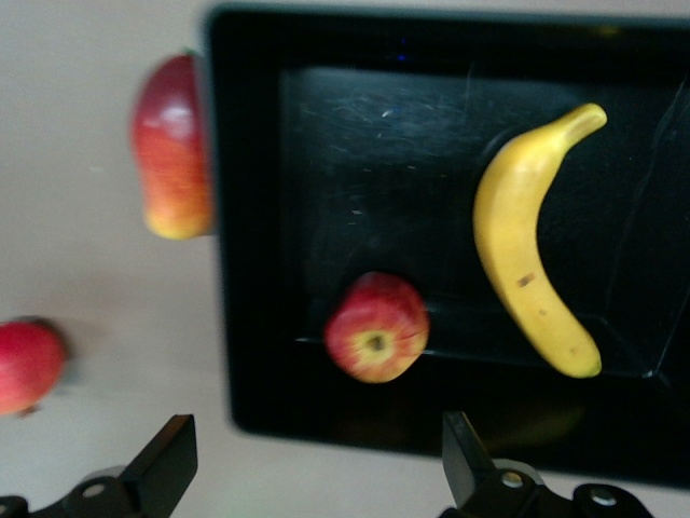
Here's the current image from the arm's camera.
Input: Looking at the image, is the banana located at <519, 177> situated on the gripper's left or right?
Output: Right
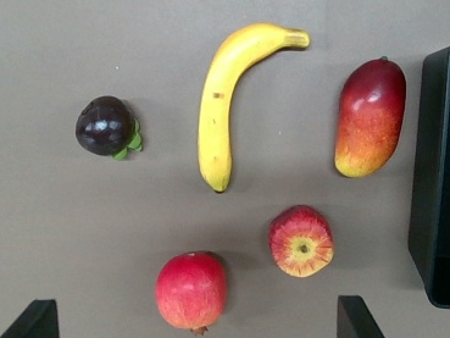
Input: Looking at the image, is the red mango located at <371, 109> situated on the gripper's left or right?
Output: Right
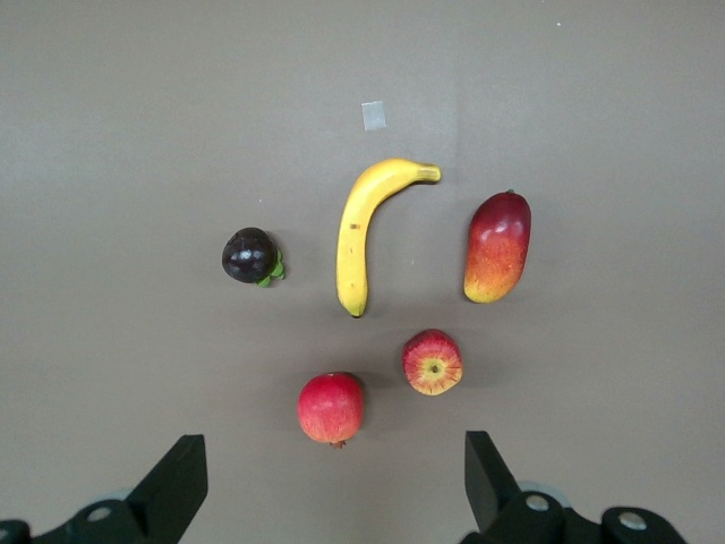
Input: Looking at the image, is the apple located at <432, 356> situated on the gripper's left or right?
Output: Right
